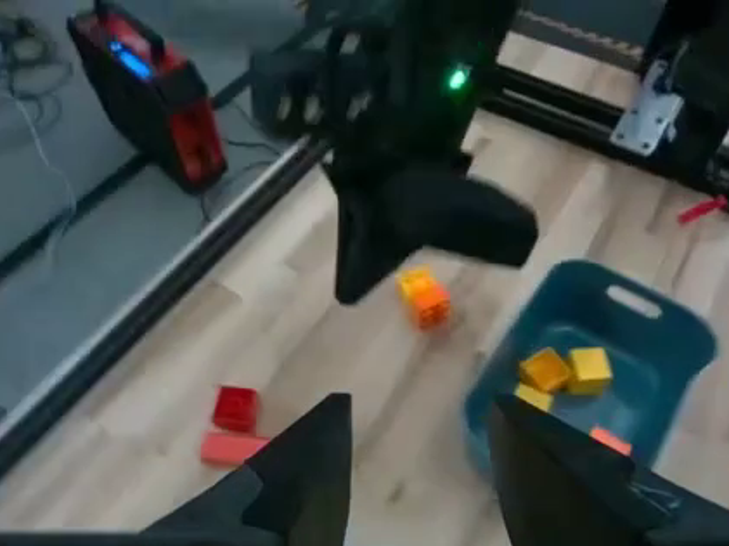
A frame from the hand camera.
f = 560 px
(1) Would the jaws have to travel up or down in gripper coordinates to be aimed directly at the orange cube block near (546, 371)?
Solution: Down.
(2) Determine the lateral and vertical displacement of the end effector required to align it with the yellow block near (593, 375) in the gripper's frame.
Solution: Right by 0.176 meters and down by 0.152 meters.
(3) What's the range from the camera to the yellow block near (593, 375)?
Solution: 0.474 meters.
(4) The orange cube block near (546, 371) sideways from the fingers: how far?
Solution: Right by 0.139 meters.
